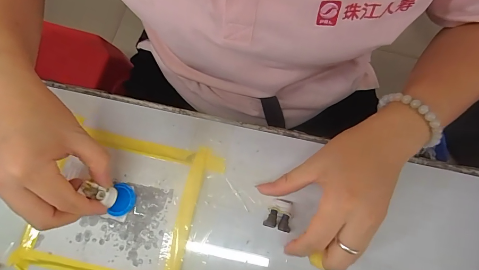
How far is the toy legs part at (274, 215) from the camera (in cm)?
27.5
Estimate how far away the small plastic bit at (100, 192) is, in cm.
26.1
